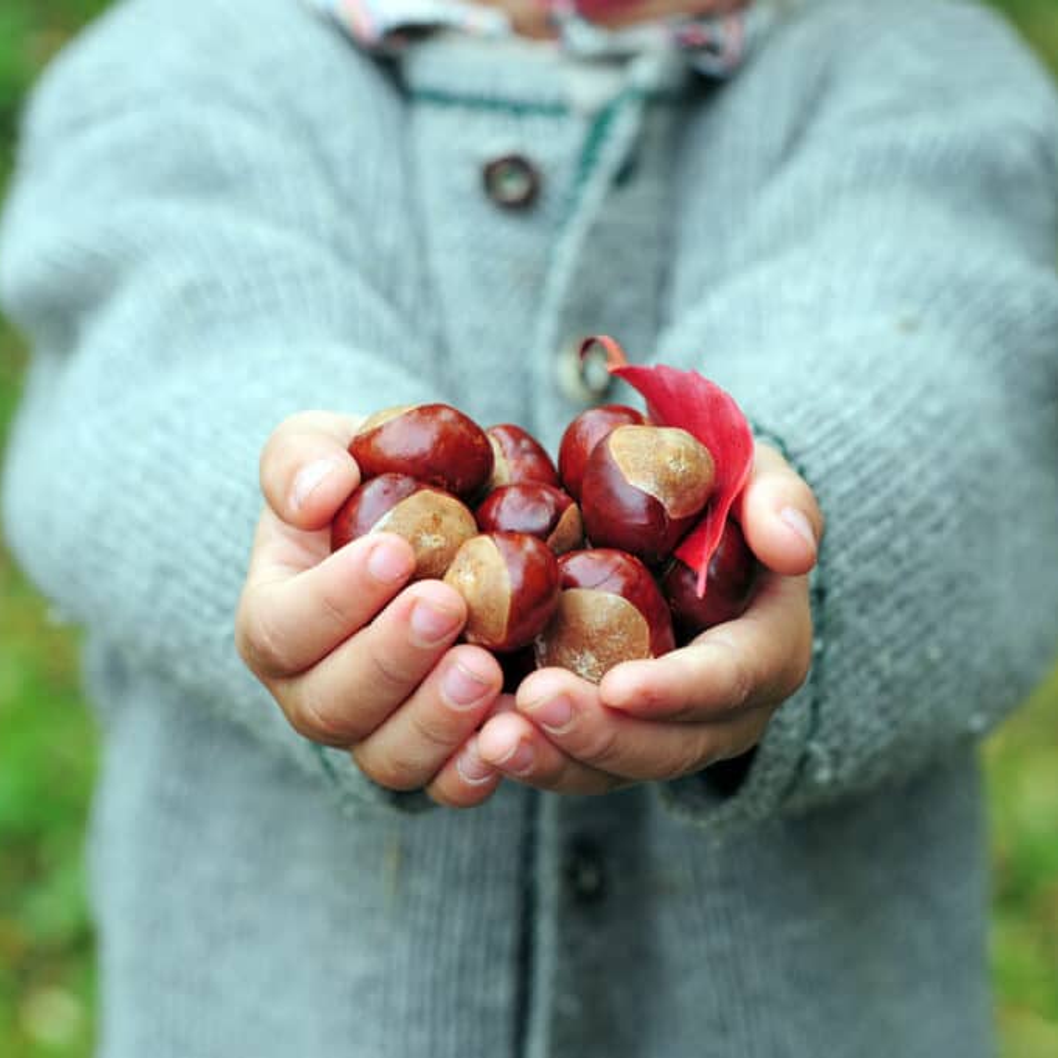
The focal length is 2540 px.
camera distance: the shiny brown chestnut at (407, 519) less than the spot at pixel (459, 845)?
yes
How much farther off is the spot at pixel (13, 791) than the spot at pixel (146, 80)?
approximately 38.4 cm
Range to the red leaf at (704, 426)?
approximately 58.9 cm
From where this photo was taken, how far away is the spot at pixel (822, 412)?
approximately 67.6 cm
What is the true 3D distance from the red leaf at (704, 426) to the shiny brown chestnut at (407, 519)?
approximately 7.6 cm
